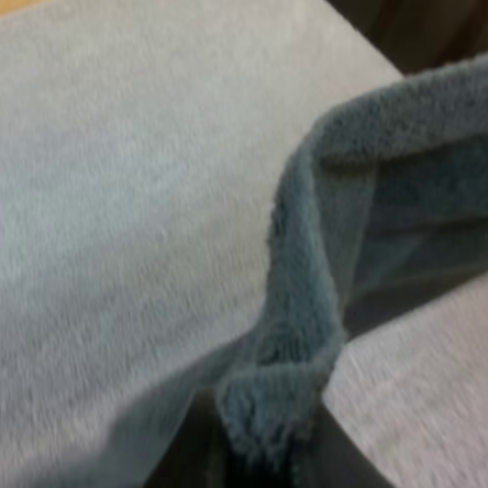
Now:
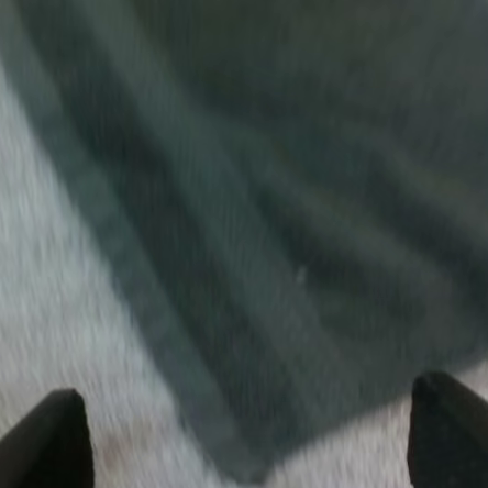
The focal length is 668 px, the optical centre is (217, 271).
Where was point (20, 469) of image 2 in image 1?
on the gripper
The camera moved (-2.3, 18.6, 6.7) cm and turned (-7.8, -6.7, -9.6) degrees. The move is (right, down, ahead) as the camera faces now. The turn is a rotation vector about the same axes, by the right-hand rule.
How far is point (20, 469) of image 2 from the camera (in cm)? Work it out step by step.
In image 1: it moves with the camera, so can't triangulate
Depth ≈ 8.1 cm
